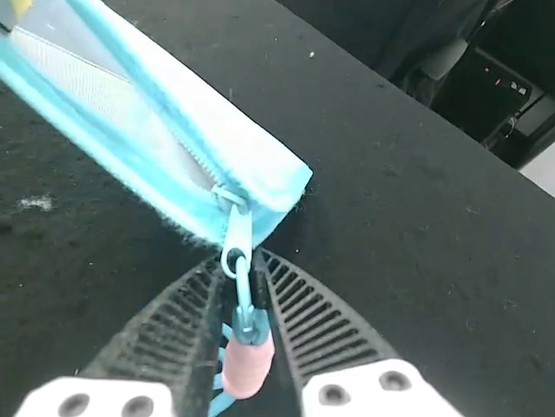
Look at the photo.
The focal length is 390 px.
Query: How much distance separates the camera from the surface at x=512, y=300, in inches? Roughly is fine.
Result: 12
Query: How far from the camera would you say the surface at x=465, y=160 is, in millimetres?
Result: 396
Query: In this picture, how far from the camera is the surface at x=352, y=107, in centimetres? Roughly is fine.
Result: 39
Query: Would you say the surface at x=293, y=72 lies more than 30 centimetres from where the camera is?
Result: Yes
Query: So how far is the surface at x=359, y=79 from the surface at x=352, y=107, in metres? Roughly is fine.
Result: 0.06
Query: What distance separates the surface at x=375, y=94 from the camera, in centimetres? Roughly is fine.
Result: 42
